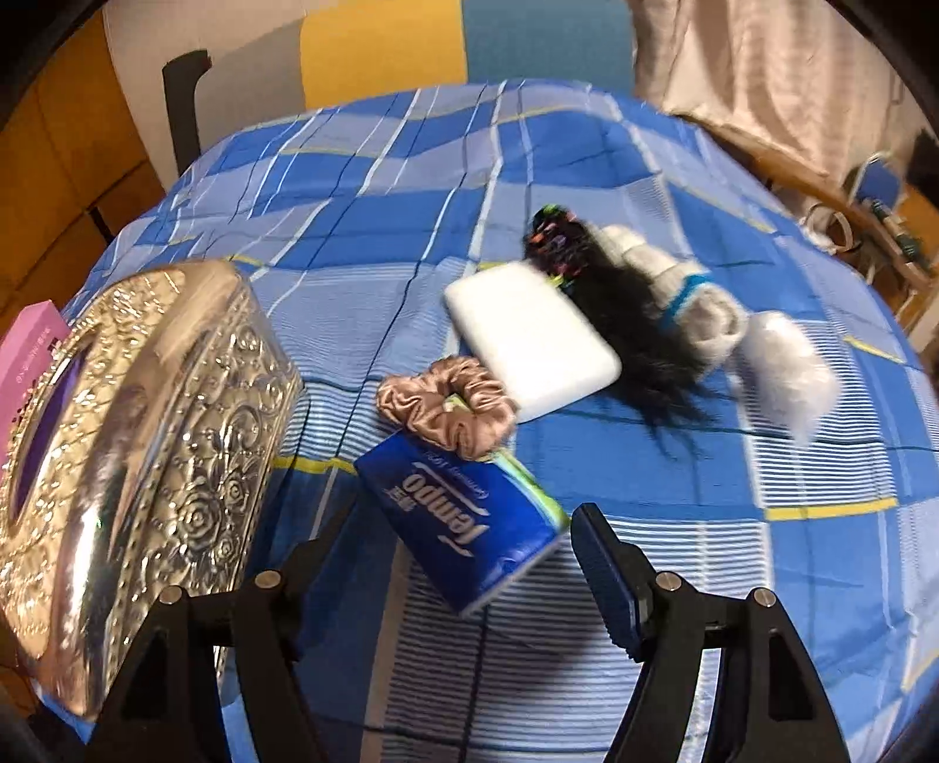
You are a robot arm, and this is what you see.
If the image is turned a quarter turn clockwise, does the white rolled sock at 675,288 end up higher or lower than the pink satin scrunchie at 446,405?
lower
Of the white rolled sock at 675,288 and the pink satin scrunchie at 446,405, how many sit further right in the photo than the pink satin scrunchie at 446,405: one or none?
one
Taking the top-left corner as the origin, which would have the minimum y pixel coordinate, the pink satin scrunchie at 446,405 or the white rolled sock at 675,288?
the white rolled sock
